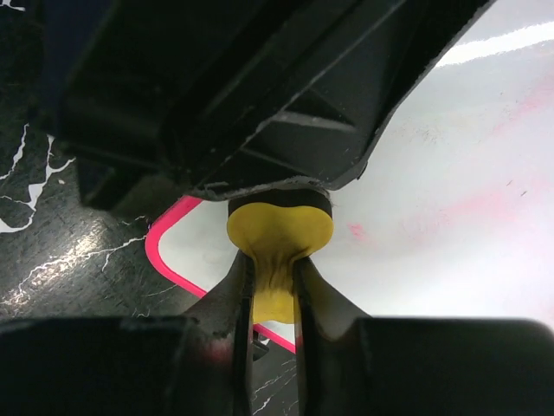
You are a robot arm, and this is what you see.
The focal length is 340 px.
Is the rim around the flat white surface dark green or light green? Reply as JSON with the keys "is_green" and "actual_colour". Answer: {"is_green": false, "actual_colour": "pink"}
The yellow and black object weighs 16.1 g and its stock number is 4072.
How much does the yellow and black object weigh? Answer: The yellow and black object weighs 16.1 g.
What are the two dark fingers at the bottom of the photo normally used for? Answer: They are used for gripping and holding objects.
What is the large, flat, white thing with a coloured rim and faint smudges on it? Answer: A whiteboard
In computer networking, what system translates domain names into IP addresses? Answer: DNS (Domain Name System)
Along the viewing direction, how far away is the whiteboard seen at (450, 191) (centimeters)? Answer: 12.7 centimeters
What is the distance between the camera and pixel (508, 356) (centimeters)? Answer: 3.2 centimeters
